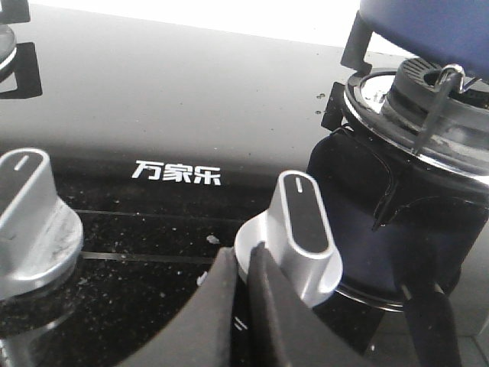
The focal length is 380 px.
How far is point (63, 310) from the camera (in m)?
0.139
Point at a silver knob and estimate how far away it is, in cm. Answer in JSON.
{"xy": [293, 228], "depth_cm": 12.2}
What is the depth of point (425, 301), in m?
0.166
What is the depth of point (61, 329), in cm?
13.4
